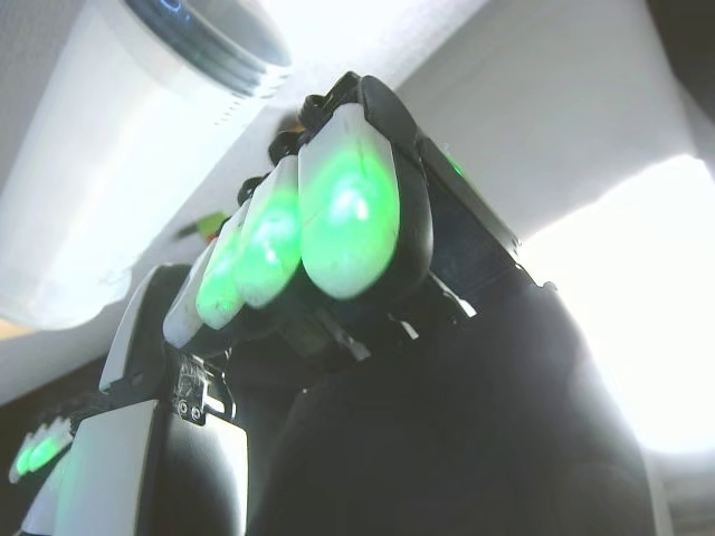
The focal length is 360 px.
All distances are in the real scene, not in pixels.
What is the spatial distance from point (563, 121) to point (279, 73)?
0.470 m

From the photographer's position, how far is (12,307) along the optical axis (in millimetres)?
190

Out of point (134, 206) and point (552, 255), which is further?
point (552, 255)

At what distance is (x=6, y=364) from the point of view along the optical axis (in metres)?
0.399

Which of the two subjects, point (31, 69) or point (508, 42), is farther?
point (508, 42)

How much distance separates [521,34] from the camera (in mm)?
446

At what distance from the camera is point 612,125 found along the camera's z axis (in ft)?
1.554

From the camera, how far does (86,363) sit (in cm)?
61.3

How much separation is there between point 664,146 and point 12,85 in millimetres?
626

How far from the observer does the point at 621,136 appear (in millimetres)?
477

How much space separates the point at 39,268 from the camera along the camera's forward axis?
0.173 metres

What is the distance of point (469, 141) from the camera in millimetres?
544

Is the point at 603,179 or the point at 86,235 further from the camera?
the point at 603,179

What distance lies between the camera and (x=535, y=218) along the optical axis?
22.56 inches

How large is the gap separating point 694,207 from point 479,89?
0.340 meters

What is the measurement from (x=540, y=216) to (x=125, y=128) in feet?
1.839

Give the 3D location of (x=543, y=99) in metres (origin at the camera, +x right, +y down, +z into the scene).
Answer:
(0.219, -0.237, 0.480)

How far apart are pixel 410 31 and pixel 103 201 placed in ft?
0.905

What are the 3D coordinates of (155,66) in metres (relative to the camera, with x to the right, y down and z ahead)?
(-0.073, -0.069, 0.117)

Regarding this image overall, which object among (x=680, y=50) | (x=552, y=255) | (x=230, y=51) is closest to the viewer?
(x=230, y=51)

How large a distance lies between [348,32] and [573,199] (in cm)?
42.7

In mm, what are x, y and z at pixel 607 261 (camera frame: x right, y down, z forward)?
(363, -26, 574)

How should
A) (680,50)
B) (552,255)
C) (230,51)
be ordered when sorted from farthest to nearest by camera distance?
(552,255) > (680,50) > (230,51)
